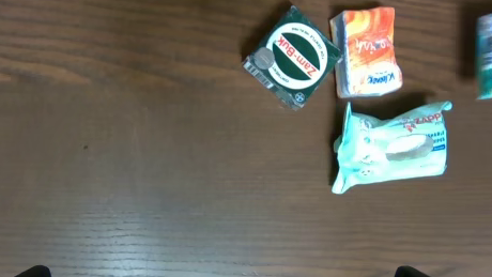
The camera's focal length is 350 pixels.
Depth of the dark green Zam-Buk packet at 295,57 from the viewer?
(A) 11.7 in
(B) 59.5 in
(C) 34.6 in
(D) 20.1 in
A
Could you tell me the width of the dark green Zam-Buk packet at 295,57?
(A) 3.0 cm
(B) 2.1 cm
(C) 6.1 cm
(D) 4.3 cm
C
